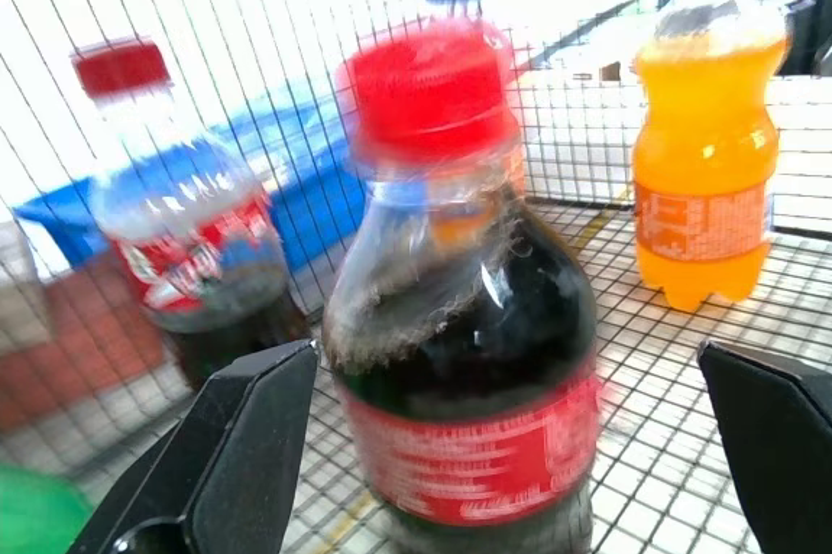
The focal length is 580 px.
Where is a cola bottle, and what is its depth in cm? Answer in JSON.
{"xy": [457, 340], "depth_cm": 10.7}
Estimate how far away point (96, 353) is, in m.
0.302
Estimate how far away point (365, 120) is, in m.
0.100
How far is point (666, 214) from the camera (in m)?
0.263
